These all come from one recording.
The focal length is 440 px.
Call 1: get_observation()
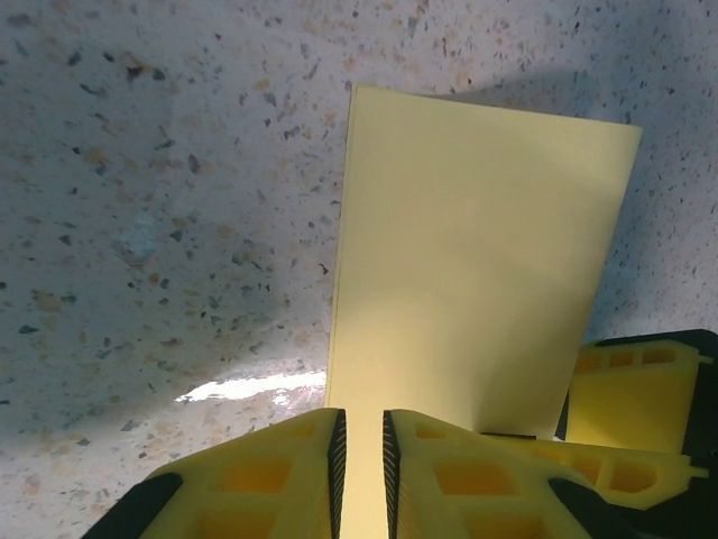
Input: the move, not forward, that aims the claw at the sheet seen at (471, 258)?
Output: Jog 1.2 in to the right and 0.7 in up.
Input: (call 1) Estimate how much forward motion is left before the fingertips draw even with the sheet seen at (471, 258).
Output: Around 1.9 in to go.
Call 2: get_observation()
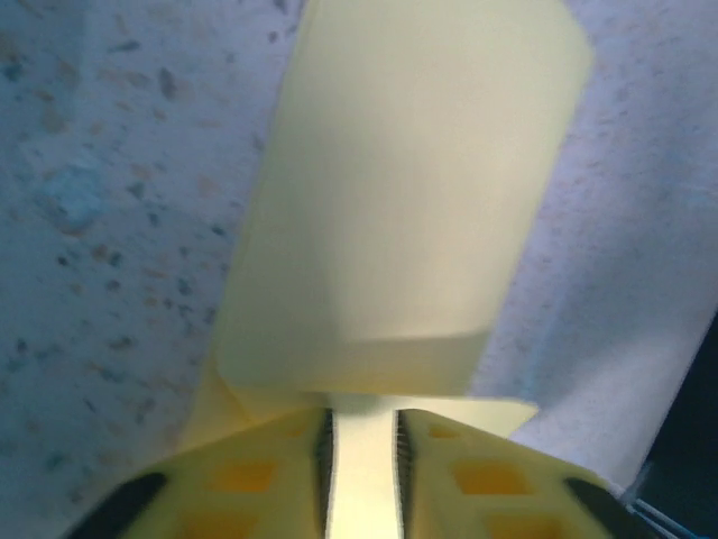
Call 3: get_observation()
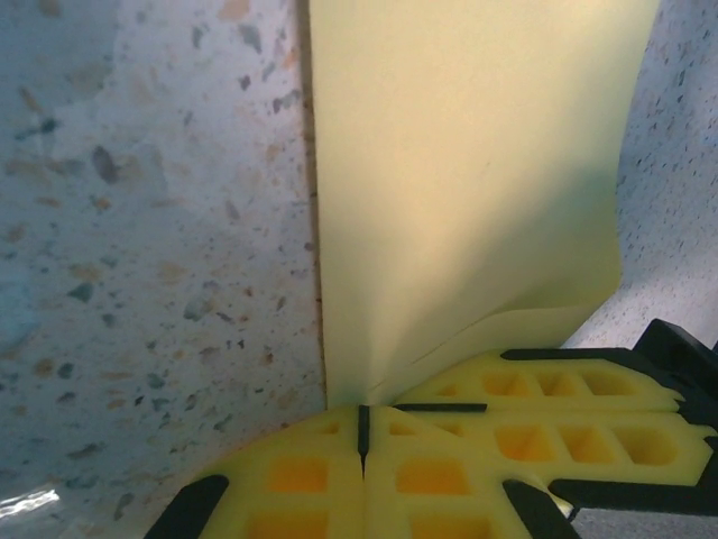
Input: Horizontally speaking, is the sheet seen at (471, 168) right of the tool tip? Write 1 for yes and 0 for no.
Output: 1
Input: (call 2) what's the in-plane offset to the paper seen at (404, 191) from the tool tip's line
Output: Slide 0.3 in to the right and 1.7 in up.
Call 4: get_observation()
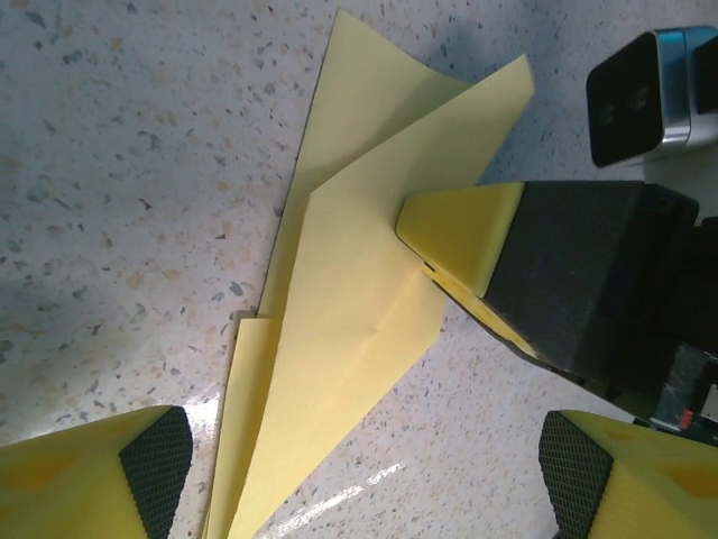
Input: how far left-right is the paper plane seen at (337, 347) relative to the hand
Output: 0.4 in to the left, more or less.
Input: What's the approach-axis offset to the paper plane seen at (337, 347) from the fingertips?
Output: Something like 2.3 in.
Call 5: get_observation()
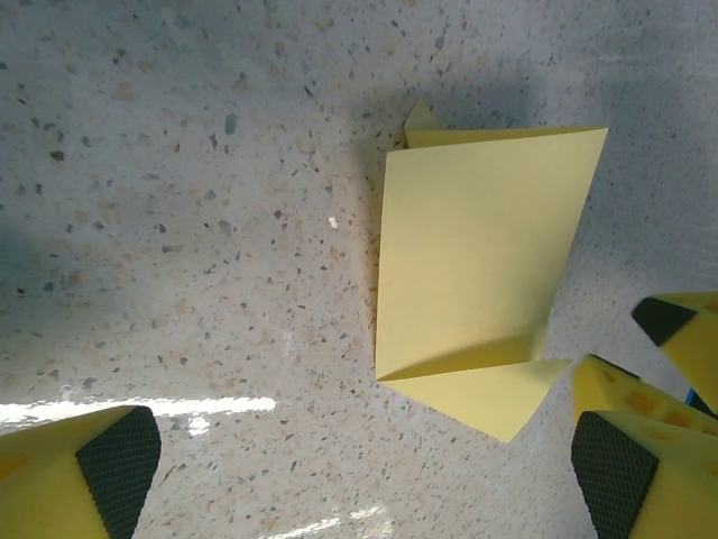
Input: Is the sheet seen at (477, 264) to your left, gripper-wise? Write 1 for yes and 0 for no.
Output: 0
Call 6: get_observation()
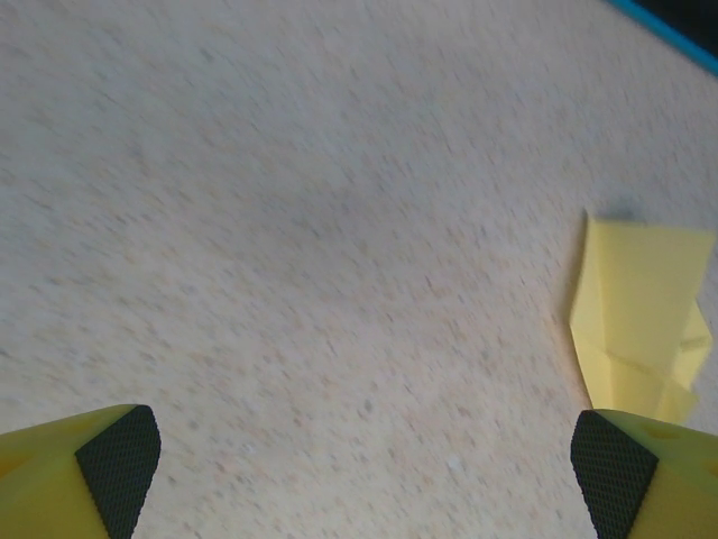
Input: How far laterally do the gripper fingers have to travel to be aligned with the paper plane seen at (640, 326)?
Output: Should be 7.4 in to the right.
